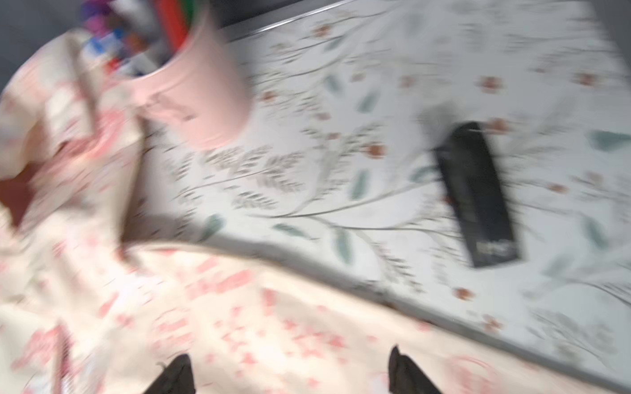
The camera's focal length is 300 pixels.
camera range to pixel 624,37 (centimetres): 29
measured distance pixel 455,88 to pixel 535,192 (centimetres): 11
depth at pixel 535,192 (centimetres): 26
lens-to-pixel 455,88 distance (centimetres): 30
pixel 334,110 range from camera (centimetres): 31
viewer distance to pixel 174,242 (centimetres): 28
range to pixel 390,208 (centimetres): 27
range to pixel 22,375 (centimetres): 27
